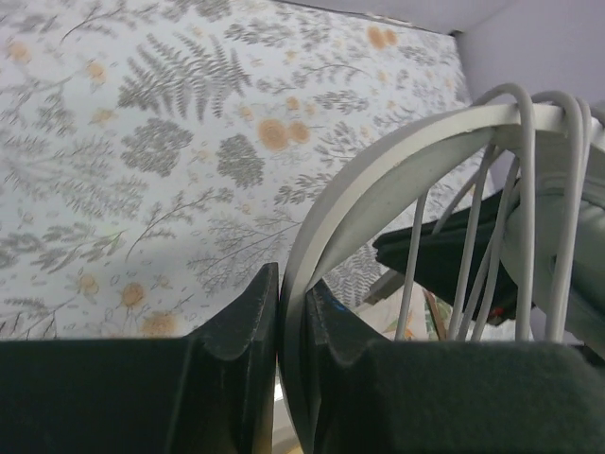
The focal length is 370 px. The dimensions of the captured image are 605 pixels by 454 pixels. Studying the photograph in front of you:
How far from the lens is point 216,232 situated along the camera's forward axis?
1.261 ft

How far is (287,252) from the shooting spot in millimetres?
431

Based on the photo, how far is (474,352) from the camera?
1.32 inches

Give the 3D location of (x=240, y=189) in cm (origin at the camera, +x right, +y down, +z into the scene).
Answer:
(-6.0, -4.5, 40.8)

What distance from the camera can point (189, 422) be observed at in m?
0.04

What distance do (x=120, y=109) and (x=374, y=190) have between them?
0.31m

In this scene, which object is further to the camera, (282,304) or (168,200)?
(168,200)

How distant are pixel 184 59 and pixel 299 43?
172 millimetres

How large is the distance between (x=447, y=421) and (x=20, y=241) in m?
0.34

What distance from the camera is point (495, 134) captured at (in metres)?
0.13

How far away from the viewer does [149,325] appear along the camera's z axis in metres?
0.33

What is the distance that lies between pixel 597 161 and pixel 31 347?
0.571 feet

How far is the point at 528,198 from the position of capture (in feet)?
0.43

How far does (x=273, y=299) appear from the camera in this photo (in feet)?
0.36

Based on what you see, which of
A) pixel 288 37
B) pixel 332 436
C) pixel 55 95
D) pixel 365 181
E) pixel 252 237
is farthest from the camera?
pixel 288 37

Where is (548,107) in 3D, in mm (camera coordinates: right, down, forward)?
(88, -43, 127)

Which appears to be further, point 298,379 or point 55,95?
point 55,95

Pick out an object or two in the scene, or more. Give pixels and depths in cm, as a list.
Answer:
- grey headband (378, 170): 11.7 cm
